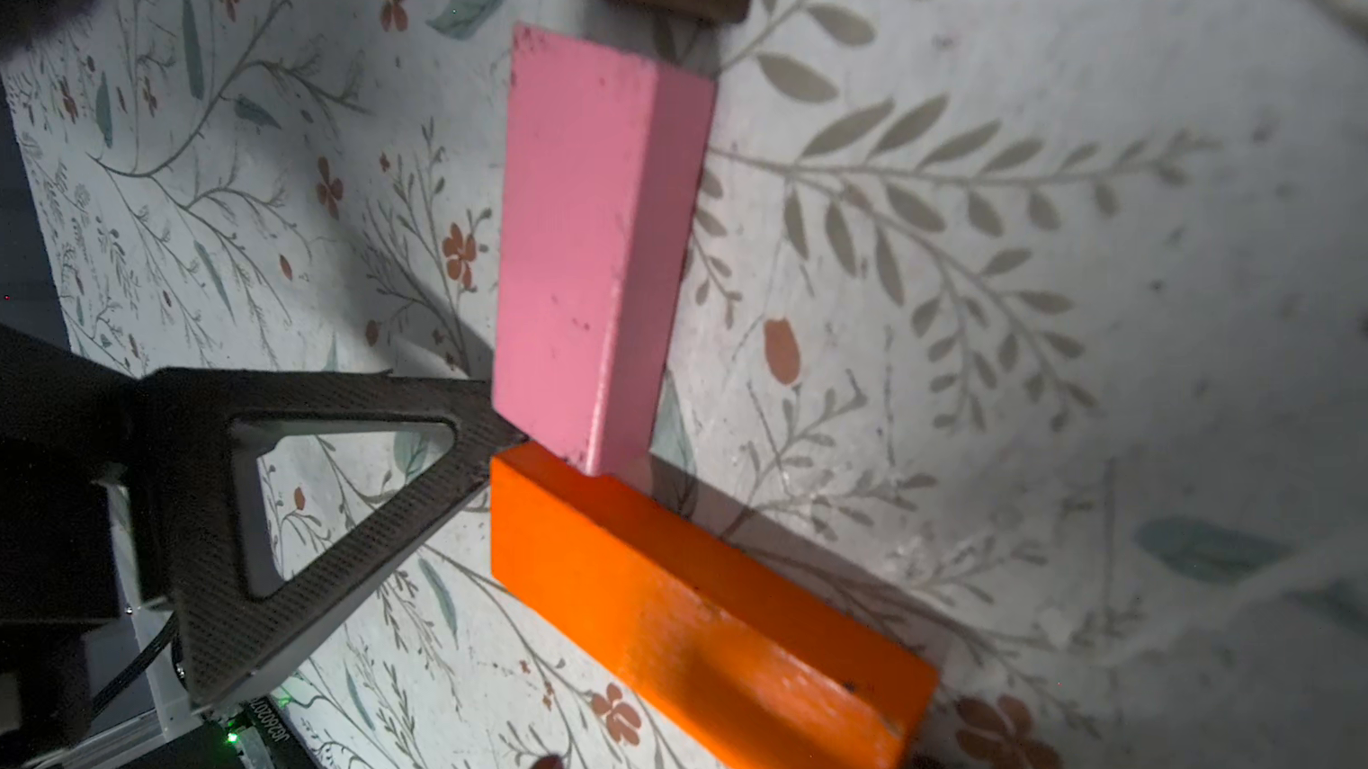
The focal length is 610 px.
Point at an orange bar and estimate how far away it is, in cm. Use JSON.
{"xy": [794, 692], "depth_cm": 8.8}
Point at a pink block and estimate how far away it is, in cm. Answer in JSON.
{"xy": [608, 115], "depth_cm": 8.3}
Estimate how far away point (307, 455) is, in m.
0.211
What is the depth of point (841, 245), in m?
0.084
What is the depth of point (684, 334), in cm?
10.4
